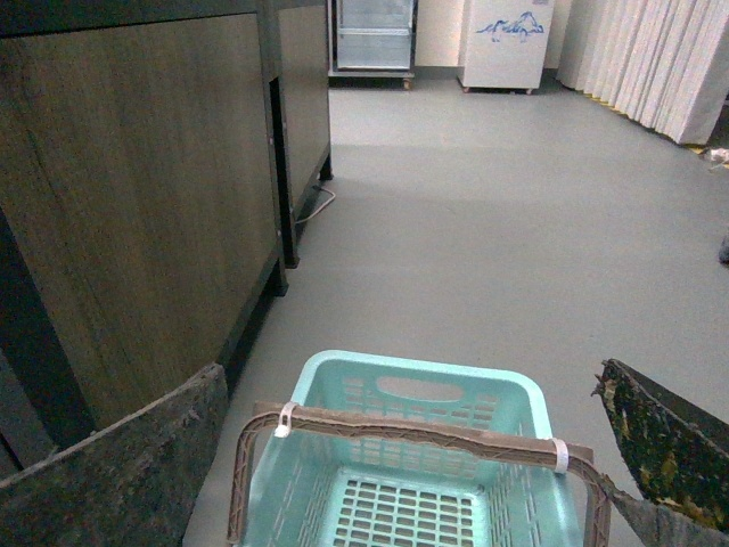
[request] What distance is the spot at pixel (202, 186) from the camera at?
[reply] 62.2 centimetres
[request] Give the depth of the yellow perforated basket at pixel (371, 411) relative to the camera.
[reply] This photo doesn't show any yellow perforated basket.
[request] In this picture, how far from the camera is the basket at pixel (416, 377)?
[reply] 57.0 centimetres
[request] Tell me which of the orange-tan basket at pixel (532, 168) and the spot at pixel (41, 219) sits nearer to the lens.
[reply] I'd need a view that shows the orange-tan basket, and this one doesn't.
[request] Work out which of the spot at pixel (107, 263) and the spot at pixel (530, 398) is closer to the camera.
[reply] the spot at pixel (107, 263)
